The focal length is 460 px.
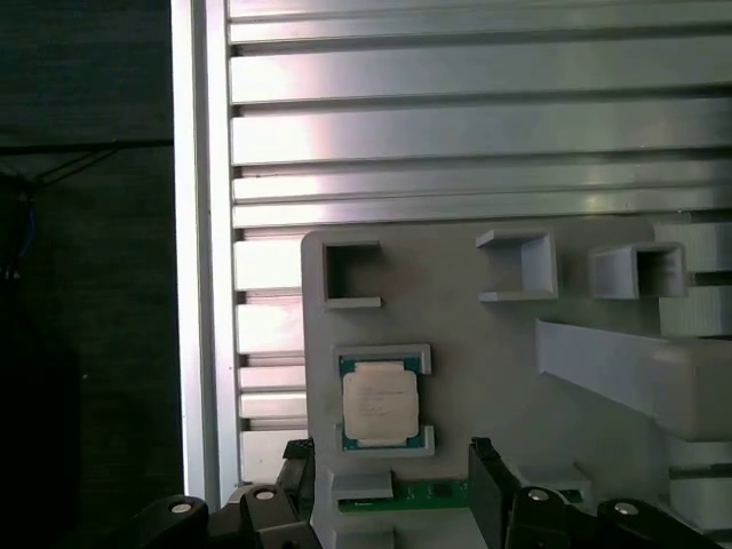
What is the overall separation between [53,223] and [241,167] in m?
1.126

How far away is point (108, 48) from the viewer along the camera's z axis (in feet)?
3.854

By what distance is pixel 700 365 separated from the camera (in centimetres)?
13.7

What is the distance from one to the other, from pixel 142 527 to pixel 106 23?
4.745 feet

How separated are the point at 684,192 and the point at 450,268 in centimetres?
15.7

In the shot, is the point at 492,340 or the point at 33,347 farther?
the point at 33,347

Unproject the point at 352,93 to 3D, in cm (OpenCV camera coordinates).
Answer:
(-0.7, -11.9, 28.9)

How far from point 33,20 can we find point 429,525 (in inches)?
60.35

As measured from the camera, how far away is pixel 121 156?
3.799 feet

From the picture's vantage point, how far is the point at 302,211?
28.8 cm

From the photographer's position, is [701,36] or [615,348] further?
[701,36]

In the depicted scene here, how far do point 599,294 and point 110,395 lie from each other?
1190 mm

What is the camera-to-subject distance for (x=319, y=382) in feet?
0.908

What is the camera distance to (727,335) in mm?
280

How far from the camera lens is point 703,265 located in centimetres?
28.1

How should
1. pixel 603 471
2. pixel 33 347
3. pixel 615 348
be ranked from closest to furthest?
pixel 615 348 → pixel 603 471 → pixel 33 347

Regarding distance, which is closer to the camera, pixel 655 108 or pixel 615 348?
pixel 615 348

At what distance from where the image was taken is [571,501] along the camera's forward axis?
0.823 feet

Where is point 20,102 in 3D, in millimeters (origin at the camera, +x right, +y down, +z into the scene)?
(-900, -463, 1175)

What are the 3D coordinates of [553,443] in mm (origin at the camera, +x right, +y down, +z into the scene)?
(115, 100, 274)

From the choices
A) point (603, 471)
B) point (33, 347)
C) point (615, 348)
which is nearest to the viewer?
point (615, 348)

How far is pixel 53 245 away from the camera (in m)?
1.152

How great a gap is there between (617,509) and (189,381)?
0.814 feet
